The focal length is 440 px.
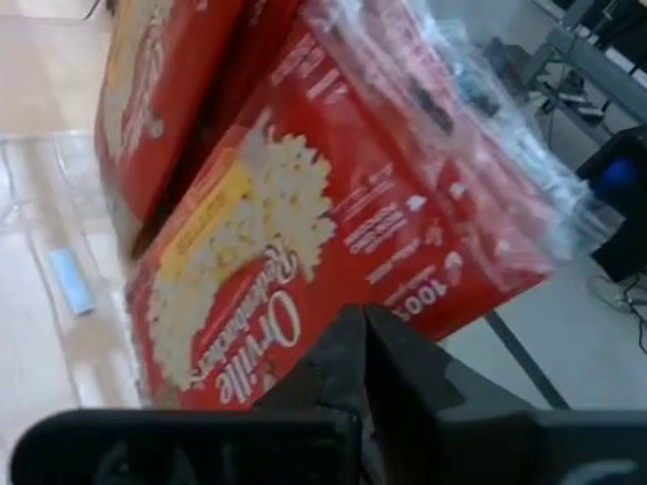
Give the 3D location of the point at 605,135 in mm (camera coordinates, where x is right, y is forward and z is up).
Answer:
(1447, 2242, 550)

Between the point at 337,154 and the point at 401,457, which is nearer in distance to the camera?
the point at 401,457

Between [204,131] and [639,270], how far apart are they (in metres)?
2.227

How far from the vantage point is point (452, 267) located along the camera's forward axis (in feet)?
0.333

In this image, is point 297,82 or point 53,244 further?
point 53,244

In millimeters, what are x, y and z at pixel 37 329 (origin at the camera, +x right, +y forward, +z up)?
(-133, 199, -40)

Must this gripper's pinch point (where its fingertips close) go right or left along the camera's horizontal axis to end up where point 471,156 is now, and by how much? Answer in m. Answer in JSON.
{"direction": "right", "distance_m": 0.027}

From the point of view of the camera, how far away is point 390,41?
126 millimetres

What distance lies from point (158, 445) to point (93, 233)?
234 millimetres

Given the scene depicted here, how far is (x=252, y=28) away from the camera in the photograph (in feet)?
0.488

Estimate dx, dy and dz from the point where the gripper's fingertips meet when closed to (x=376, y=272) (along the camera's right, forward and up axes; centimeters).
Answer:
(0.5, 0.2, 1.1)

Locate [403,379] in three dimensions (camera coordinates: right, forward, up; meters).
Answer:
(0.013, 0.070, -0.022)

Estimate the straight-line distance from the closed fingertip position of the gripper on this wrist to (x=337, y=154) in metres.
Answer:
0.046

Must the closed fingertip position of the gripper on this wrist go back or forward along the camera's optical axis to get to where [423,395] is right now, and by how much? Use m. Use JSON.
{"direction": "back", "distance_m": 0.047}

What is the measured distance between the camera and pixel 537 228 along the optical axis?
0.101m

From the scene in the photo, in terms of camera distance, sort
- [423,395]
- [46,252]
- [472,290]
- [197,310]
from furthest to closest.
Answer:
[46,252], [197,310], [472,290], [423,395]

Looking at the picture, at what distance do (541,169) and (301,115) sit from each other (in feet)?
0.223

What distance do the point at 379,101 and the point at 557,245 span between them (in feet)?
0.192

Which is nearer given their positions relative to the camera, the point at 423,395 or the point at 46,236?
the point at 423,395

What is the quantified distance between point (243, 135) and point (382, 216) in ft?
0.213

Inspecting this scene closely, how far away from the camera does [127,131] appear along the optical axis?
208 mm

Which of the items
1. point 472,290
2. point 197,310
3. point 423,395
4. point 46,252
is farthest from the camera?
point 46,252

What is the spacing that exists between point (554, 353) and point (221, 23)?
5.554ft

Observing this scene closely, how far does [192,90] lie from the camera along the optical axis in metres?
0.162

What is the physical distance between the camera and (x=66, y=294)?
0.213 m

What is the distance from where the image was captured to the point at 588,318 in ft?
5.653

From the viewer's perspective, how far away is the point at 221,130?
0.171m
